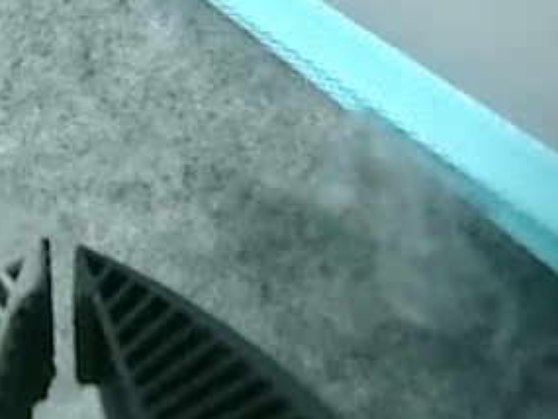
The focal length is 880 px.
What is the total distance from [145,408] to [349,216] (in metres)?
0.068

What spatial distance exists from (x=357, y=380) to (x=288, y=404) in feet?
0.179

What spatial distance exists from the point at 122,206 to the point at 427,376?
0.061 meters

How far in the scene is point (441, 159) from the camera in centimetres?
15.4

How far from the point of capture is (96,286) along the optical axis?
118 millimetres

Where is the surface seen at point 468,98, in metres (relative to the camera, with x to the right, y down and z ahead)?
(0.030, -0.018, 0.147)

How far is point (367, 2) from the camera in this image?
16.1 centimetres

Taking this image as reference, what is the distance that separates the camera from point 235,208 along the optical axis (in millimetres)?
160

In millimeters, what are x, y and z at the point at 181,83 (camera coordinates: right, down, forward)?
(-19, -24, 168)

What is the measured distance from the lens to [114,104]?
0.559 feet

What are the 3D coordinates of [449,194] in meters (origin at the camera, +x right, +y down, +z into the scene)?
(0.028, -0.003, 0.153)

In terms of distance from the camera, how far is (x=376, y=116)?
15.8 cm

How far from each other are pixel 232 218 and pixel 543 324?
0.053 m

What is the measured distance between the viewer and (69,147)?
0.558ft

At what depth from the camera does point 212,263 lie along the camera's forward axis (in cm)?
15.9

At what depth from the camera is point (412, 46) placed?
15.7cm

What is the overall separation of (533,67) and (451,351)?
0.159 ft

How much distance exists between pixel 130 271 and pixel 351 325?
0.046 meters
